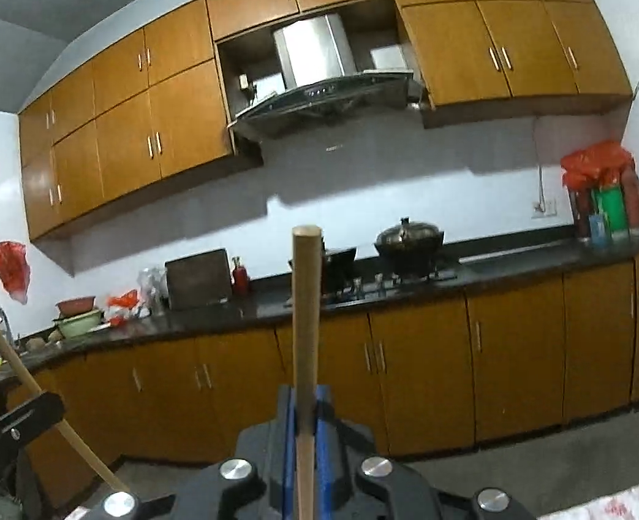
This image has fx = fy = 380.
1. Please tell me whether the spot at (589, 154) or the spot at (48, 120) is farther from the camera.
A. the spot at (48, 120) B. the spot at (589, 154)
A. the spot at (48, 120)
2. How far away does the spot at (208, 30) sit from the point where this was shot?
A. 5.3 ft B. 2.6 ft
A. 5.3 ft
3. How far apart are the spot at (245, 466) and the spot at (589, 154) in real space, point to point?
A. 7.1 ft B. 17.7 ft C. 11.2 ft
A. 7.1 ft
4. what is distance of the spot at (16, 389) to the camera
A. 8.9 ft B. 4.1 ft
B. 4.1 ft
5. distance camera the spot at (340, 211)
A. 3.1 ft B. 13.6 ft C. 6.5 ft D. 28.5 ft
C. 6.5 ft
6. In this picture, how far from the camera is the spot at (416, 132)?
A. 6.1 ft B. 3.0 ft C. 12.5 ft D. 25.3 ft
A. 6.1 ft
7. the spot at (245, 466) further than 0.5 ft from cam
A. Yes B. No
B. No
